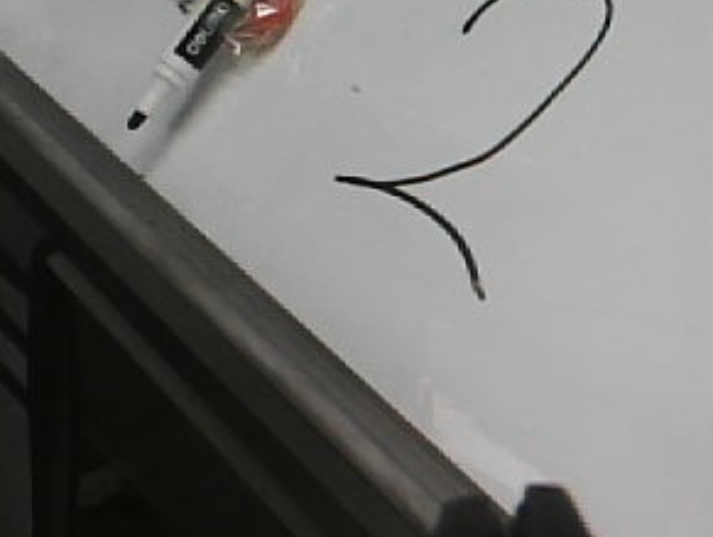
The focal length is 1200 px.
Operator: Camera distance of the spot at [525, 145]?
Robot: roughly 37.4 cm
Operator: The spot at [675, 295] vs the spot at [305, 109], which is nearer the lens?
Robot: the spot at [675, 295]
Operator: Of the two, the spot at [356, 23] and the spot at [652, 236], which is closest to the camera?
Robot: the spot at [652, 236]
